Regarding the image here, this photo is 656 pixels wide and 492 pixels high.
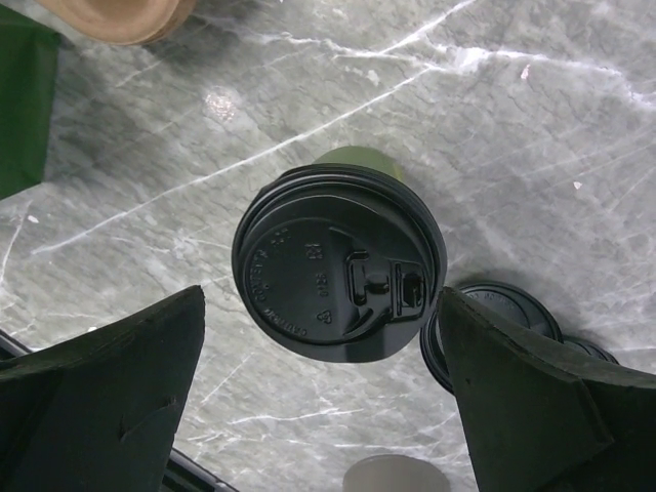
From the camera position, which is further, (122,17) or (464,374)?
(122,17)

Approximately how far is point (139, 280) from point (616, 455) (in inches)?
12.99

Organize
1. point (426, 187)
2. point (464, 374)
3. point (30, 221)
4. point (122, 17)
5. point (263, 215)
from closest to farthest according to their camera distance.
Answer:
point (464, 374)
point (263, 215)
point (122, 17)
point (426, 187)
point (30, 221)

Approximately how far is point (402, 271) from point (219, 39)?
0.181m

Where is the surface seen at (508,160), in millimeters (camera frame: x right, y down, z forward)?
(106, -51, 245)

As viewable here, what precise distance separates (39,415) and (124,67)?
244 millimetres

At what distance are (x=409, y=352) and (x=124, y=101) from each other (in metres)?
0.271

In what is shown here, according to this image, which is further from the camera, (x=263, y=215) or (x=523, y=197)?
(x=523, y=197)

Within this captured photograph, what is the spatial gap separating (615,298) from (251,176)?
26.4 centimetres

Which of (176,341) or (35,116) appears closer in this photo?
(176,341)

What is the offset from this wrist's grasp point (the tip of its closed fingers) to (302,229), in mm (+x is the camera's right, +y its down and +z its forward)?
(-7, -24, 3)

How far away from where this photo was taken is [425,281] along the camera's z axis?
151mm

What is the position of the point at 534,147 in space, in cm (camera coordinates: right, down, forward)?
(11.9, -5.8, 24.0)

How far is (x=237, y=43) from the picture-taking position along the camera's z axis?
23.5 centimetres

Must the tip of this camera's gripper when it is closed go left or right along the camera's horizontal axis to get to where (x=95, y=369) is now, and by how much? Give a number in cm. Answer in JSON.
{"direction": "left", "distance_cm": 4.4}

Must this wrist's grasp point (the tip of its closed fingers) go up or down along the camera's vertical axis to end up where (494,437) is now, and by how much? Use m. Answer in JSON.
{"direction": "down", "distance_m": 0.028}

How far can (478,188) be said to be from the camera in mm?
255

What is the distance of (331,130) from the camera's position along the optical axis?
0.251m

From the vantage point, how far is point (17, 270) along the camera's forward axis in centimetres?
33.3

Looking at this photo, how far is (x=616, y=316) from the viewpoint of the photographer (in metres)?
0.283

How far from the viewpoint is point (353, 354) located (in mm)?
173

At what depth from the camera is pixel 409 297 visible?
156mm

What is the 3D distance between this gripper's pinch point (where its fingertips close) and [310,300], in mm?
18

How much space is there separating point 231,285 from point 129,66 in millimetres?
164

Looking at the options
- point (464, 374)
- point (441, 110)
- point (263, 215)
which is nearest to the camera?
point (464, 374)

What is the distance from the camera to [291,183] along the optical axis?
0.153 m

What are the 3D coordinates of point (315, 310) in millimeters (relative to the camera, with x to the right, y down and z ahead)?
(-9, 27, 167)
